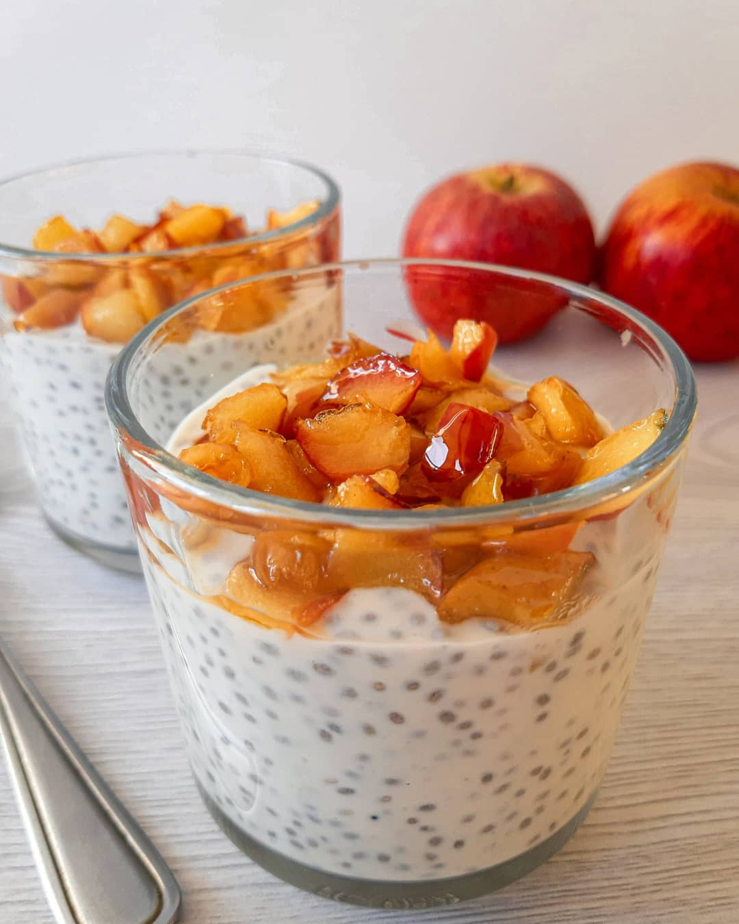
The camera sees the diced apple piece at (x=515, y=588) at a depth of 209 millimeters.
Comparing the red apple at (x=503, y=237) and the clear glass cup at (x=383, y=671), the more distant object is the red apple.
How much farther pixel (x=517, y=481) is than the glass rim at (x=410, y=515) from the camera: 34 millimeters.
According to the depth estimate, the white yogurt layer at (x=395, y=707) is 213 millimeters from the camera.
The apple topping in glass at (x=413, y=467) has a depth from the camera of 239 millimeters.
